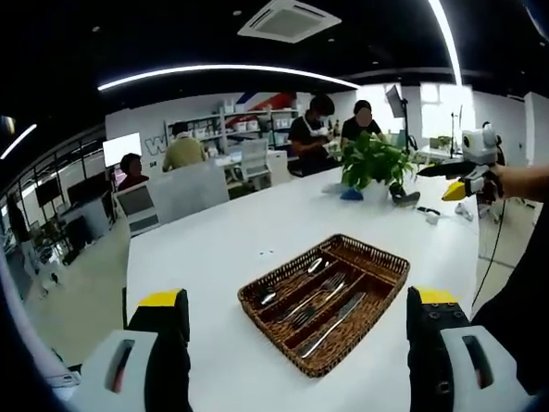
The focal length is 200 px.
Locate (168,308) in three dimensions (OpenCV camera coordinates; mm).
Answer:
(-57, 53, 81)

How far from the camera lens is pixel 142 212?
1.772 metres

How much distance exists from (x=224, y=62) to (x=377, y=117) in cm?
411.8

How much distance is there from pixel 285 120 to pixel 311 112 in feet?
13.150

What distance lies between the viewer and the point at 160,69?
249.3cm

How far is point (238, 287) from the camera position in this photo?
476mm

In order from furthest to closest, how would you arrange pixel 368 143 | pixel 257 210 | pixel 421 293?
pixel 257 210
pixel 368 143
pixel 421 293

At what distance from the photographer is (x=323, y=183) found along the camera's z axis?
1.239 m

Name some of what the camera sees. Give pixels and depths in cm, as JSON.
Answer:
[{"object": "brown woven wicker cutlery tray", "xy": [368, 325], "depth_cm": 27.4}, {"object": "green potted plant", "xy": [376, 161], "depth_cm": 70.8}, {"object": "white table", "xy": [207, 240], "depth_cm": 73.2}, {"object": "silver knife", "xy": [335, 323], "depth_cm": 32.9}]

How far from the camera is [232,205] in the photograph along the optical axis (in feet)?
3.526

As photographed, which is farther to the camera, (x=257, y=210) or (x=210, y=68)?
(x=210, y=68)

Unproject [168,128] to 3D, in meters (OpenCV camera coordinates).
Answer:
(-2.728, -1.970, 4.188)

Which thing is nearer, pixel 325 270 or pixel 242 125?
pixel 325 270

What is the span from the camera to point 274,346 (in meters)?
0.303

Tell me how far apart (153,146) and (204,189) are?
4.323 m

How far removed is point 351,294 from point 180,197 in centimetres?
100.9

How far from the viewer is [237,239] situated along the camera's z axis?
716 millimetres

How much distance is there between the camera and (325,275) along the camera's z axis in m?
0.448
